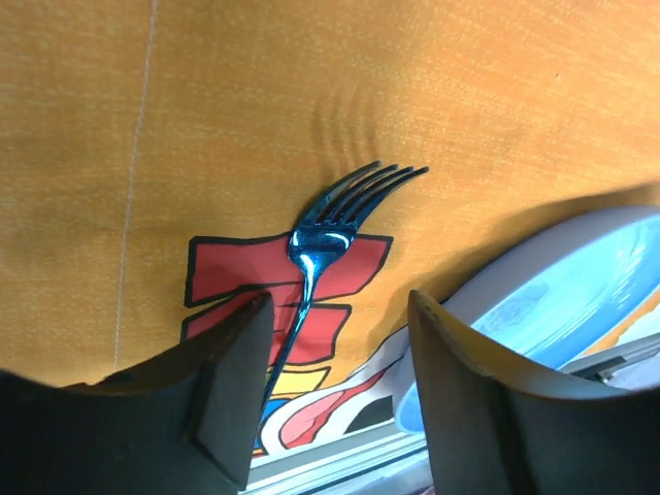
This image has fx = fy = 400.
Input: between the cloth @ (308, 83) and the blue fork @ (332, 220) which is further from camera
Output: the blue fork
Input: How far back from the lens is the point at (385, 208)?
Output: about 5.3 inches
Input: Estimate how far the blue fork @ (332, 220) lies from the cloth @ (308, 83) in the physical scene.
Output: about 1.8 inches
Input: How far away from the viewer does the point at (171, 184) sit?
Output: about 3.8 inches
